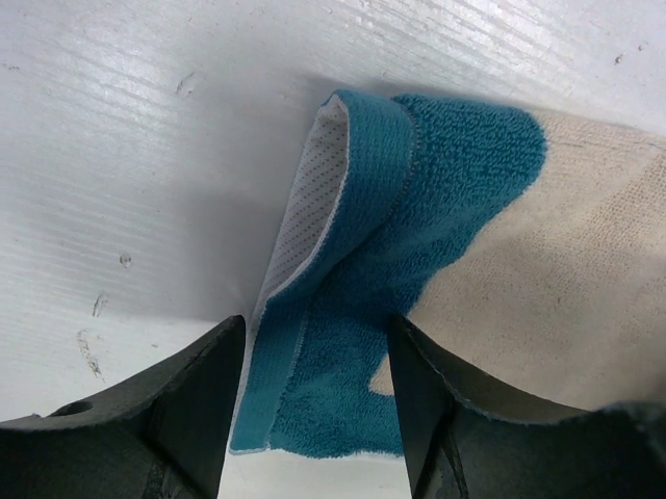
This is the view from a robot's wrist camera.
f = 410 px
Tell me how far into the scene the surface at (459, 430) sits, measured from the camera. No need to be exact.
7 cm

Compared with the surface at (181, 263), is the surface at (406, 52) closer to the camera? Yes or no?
Yes

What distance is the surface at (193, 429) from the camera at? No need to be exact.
9 cm

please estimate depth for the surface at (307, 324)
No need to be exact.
14 cm

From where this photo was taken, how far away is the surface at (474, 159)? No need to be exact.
10 cm

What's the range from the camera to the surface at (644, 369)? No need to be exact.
20 cm

